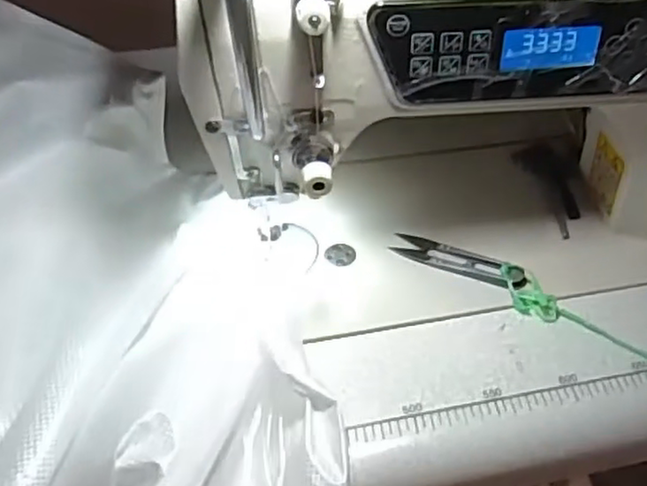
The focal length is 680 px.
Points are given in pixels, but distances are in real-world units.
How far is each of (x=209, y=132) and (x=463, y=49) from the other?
146mm

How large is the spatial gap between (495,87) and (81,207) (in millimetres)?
286

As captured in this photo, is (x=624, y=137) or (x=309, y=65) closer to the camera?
(x=309, y=65)

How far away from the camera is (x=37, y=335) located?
0.42 metres

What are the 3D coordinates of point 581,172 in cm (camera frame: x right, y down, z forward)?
(21.0, -5.7, 52.7)

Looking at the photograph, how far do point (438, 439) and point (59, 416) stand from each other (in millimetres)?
201

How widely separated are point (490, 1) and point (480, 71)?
40 millimetres

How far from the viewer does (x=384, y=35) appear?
34.5cm

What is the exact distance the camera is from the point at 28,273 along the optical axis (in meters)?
0.43

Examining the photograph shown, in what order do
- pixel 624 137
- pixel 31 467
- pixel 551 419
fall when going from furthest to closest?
pixel 624 137
pixel 551 419
pixel 31 467

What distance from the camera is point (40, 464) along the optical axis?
34.2 cm

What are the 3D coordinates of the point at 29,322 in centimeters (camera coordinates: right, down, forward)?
(-16.5, 4.4, 41.9)

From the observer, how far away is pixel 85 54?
553 mm

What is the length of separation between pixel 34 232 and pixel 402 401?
0.25 metres

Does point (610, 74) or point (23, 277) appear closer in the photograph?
point (610, 74)

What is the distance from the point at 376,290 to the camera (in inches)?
18.58

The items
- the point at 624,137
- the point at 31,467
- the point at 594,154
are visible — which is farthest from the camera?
the point at 594,154

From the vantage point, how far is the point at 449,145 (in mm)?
573

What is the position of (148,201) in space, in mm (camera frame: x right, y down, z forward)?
(-125, -31, 518)

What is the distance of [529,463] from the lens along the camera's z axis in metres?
0.39

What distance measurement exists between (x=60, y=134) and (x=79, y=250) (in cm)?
8.6

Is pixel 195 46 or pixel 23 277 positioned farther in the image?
pixel 23 277

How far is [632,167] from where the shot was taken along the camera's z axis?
0.46m
